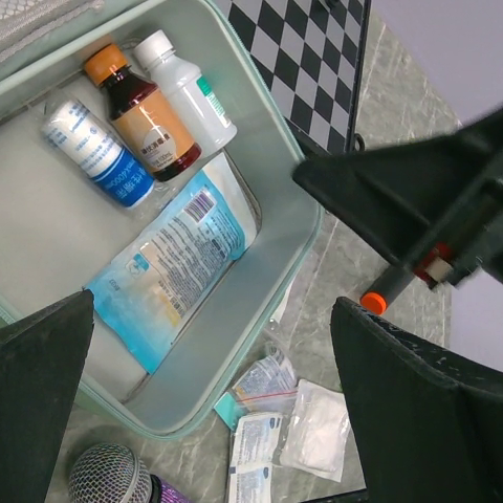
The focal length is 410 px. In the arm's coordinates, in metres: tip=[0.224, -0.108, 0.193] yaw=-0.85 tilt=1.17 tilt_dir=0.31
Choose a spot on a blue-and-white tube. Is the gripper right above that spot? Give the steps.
Blue-and-white tube: at (97, 152)
Going straight down, the gripper lands at: (40, 301)
Error right in the picture ≈ 0.020 m
Error up in the picture ≈ 0.101 m
Picture right, in the arm's axes = (cos(yaw), sin(yaw)) = (cos(-0.85), sin(-0.85)) = (0.660, -0.751)
Picture up, in the arm's axes = (-sin(yaw), cos(yaw)) = (0.751, 0.660)
Move = error right * picture right + error up * picture up = 0.020 * (0.660, -0.751) + 0.101 * (0.751, 0.660) = (0.089, 0.052) m
Target = tip + move = (0.224, -0.108) + (0.089, 0.052) = (0.313, -0.056) m
Length of the move = sqrt(0.089^2 + 0.052^2) = 0.103 m
Lined up (within 0.02 m)? 0.103 >= 0.02, so no
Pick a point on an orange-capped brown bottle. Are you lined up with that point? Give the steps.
Orange-capped brown bottle: at (143, 116)
Going straight down, the gripper lands at: (40, 301)
Error right in the picture ≈ 0.047 m
Error up in the picture ≈ 0.132 m
Picture right, in the arm's axes = (cos(yaw), sin(yaw)) = (cos(-0.85), sin(-0.85)) = (0.660, -0.751)
Picture up, in the arm's axes = (-sin(yaw), cos(yaw)) = (0.751, 0.660)
Move = error right * picture right + error up * picture up = 0.047 * (0.660, -0.751) + 0.132 * (0.751, 0.660) = (0.130, 0.052) m
Target = tip + move = (0.224, -0.108) + (0.130, 0.052) = (0.354, -0.056) m
Length of the move = sqrt(0.130^2 + 0.052^2) = 0.140 m
Lined up (within 0.02 m)? 0.140 >= 0.02, so no
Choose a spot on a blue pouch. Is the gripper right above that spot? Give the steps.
Blue pouch: at (171, 263)
Going straight down, the gripper lands at: (40, 301)
Error right in the picture ≈ 0.097 m
Error up in the picture ≈ 0.032 m
Picture right, in the arm's axes = (cos(yaw), sin(yaw)) = (cos(-0.85), sin(-0.85)) = (0.660, -0.751)
Picture up, in the arm's axes = (-sin(yaw), cos(yaw)) = (0.751, 0.660)
Move = error right * picture right + error up * picture up = 0.097 * (0.660, -0.751) + 0.032 * (0.751, 0.660) = (0.088, -0.052) m
Target = tip + move = (0.224, -0.108) + (0.088, -0.052) = (0.312, -0.160) m
Length of the move = sqrt(0.088^2 + (-0.052)^2) = 0.102 m
Lined up (within 0.02 m)? 0.102 >= 0.02, so no
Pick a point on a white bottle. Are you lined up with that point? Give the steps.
White bottle: at (188, 93)
Going straight down, the gripper lands at: (40, 301)
Error right in the picture ≈ 0.084 m
Error up in the picture ≈ 0.163 m
Picture right, in the arm's axes = (cos(yaw), sin(yaw)) = (cos(-0.85), sin(-0.85)) = (0.660, -0.751)
Picture up, in the arm's axes = (-sin(yaw), cos(yaw)) = (0.751, 0.660)
Move = error right * picture right + error up * picture up = 0.084 * (0.660, -0.751) + 0.163 * (0.751, 0.660) = (0.178, 0.044) m
Target = tip + move = (0.224, -0.108) + (0.178, 0.044) = (0.402, -0.064) m
Length of the move = sqrt(0.178^2 + 0.044^2) = 0.183 m
Lined up (within 0.02 m)? 0.183 >= 0.02, so no
